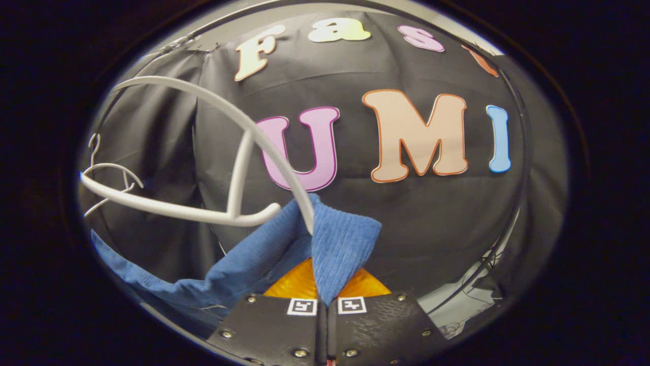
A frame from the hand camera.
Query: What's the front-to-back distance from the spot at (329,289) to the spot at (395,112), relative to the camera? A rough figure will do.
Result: Close to 303 millimeters.
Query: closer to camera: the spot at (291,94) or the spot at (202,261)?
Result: The spot at (291,94) sits closer.
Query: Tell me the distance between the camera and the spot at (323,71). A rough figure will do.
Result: That's 387 millimeters.
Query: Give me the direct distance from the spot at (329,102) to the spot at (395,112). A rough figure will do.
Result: That's roughly 196 millimeters.
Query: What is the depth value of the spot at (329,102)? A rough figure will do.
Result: That's 418 millimeters.
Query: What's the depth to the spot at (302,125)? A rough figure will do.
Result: Close to 456 millimeters.
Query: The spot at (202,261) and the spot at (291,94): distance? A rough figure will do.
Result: Around 898 millimeters, point to point.
